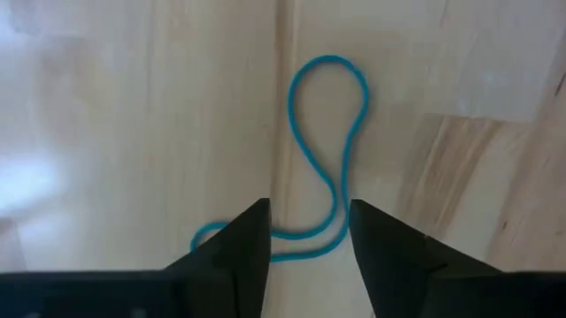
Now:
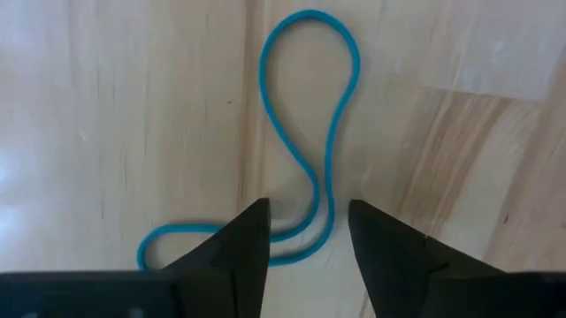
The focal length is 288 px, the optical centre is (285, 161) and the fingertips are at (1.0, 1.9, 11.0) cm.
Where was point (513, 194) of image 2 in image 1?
[509, 204]
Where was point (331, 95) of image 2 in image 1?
[346, 120]
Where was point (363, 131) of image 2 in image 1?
[373, 148]
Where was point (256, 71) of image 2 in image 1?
[285, 101]
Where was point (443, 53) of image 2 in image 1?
[440, 85]
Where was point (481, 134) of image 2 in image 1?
[477, 151]
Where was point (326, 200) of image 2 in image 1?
[342, 205]
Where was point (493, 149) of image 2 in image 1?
[489, 164]
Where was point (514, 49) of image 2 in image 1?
[502, 81]
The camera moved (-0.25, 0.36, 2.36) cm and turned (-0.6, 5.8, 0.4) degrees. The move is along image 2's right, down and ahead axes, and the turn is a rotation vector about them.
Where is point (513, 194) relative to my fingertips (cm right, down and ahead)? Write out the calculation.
In image 1: (509, 204)
Lens distortion: small
Corrected for the turn = (509, 204) rotated by (0.6, -5.8, -0.4) degrees = (465, 197)
Parallax in x = 465 − 513 = -48 px
Pixels from centre = 465 − 285 = 180 px
Depth = (focal length × move right − pixels from centre × move ahead) ÷ parallax = (288 × (-0.25) − 180 × 2.36) ÷ (-48) = (-72 − 424.8) ÷ (-48) = -496.8 ÷ (-48) = 10.3 cm
Right of the camera ≈ 8.3 cm
Down from the camera ≈ 1.2 cm
From the fingertips = (right, down, depth) − fingertips = (8.3, 1.2, 10.3) − (1.0, 1.9, 11.0) = (7.3, -0.7, -0.7) cm
Between the fingers? no
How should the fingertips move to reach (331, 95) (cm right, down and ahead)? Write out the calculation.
In image 1: (346, 120)
Lens distortion: small
Corrected for the turn = (346, 120) rotated by (0.6, -5.8, -0.4) degrees = (316, 117)
Parallax in y = 117 − 95 = 22 px
Pixels from centre = 117 − 161 = -44 px
Depth = (focal length × move down − pixels from centre × move ahead) ÷ parallax = (288 × 0.36 − (-44) × 2.36) ÷ 22 = (103.68 − (-103.84)) ÷ 22 = 207.52 ÷ 22 = 9.4 cm
Right of the camera = (x − centre x) × depth ÷ focal length = (331 − 285) × 9.4 ÷ 288 = 1.5 cm
Down from the camera = (y − centre y) × depth ÷ focal length = (95 − 161) × 9.4 ÷ 288 = -2.2 cm
From the fingertips = (right, down, depth) − fingertips = (1.5, -2.2, 9.4) − (1.0, 1.9, 11.0) = (0.5, -4.1, -1.6) cm
Between the fingers? no
